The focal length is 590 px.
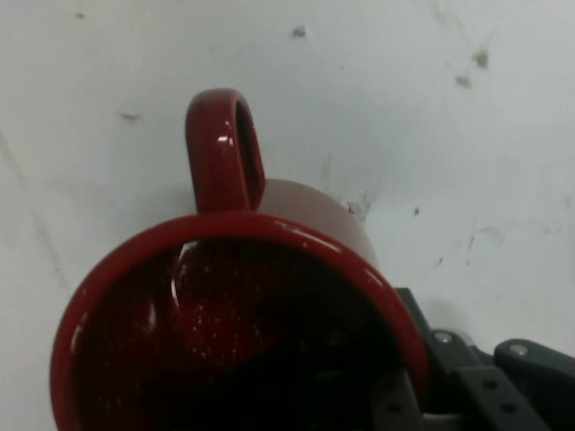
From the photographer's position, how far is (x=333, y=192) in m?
0.27

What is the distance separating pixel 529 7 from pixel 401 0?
0.174 feet

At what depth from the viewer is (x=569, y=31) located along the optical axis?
0.816 ft

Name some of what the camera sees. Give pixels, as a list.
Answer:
- red mug (239, 322)

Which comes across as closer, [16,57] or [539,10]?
[539,10]

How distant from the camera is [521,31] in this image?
252mm

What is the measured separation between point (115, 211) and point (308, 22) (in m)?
0.13

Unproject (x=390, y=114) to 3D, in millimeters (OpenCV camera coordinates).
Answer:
(46, -45, 264)

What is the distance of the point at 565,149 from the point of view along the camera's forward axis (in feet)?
0.83

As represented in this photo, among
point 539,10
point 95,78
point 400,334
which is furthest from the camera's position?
point 95,78

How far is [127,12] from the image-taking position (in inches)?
11.06

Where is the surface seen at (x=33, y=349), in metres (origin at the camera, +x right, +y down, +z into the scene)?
(-0.128, 0.068, 0.302)

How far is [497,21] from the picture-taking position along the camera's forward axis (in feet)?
0.83

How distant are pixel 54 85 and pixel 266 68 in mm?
105

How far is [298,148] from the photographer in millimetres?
272

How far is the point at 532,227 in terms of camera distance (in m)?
0.26

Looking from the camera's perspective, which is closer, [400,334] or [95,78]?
[400,334]

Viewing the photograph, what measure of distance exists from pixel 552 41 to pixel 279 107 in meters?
0.12
